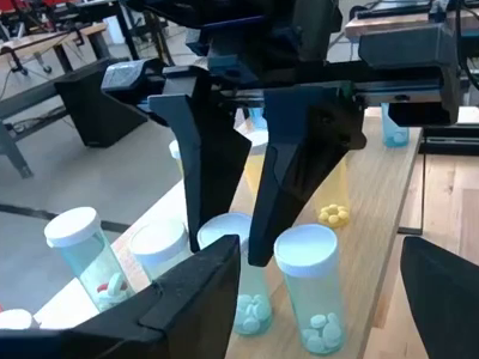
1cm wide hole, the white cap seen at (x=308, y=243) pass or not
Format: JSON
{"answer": false}

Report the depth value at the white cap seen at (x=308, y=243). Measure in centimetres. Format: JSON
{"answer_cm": 15.8}

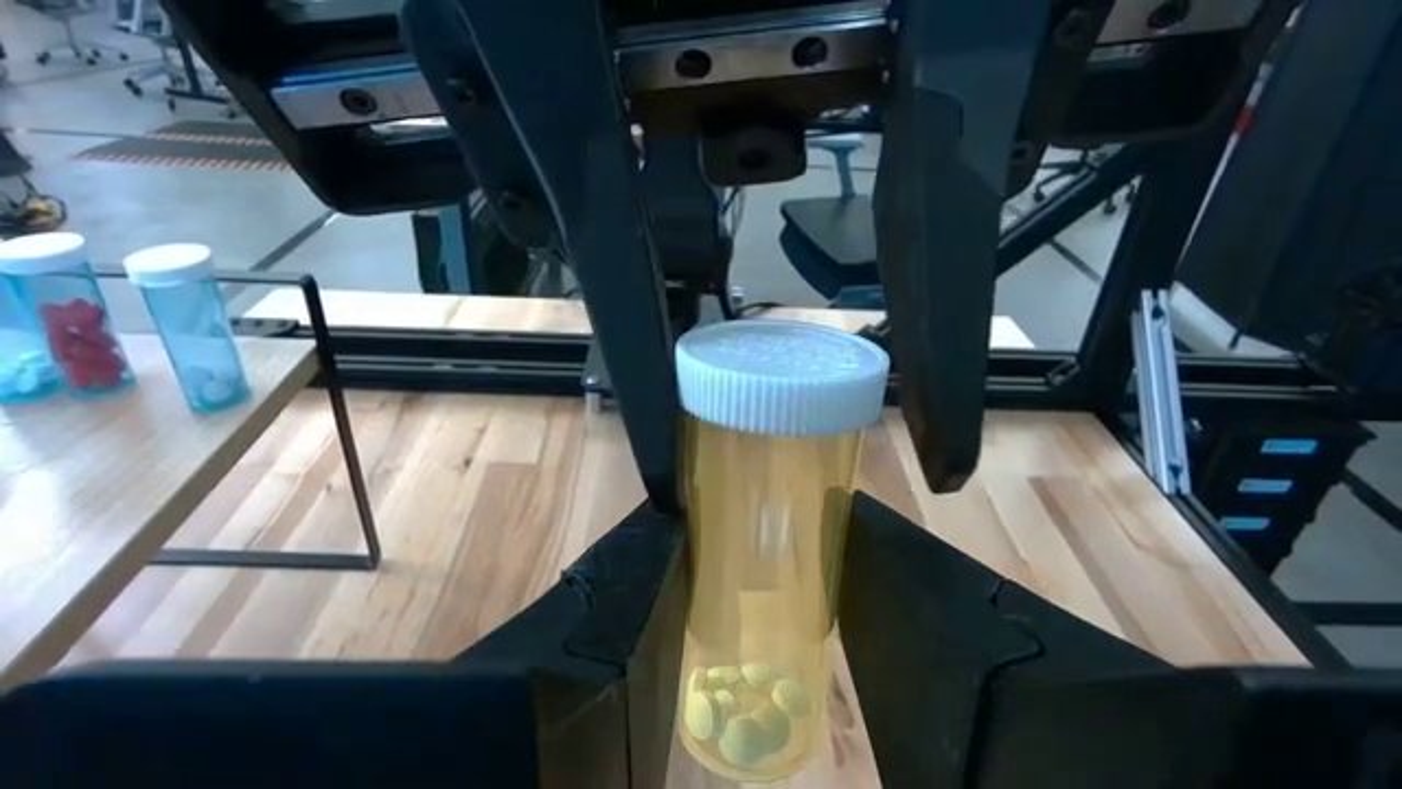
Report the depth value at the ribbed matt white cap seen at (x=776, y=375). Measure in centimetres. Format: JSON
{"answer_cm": 8.2}

